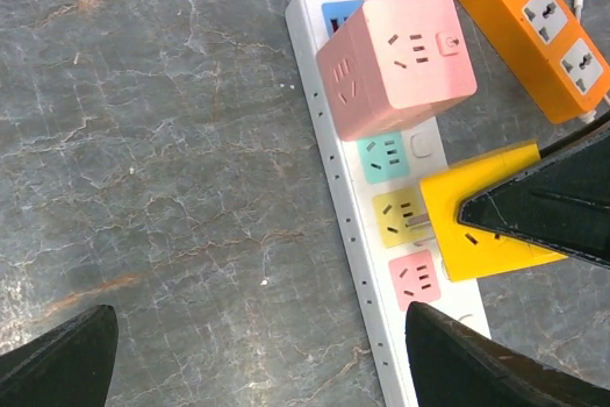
To be level with the white power strip near column 354, row 193, the gripper must still advance fifteen centimetres.
The orange power strip near column 516, row 7 lies to the gripper's right.
The side-to-side move that centers the gripper on the white power strip near column 354, row 193 is six centimetres right.
The estimated depth of the orange power strip near column 516, row 7 from the camera is thirty-seven centimetres.
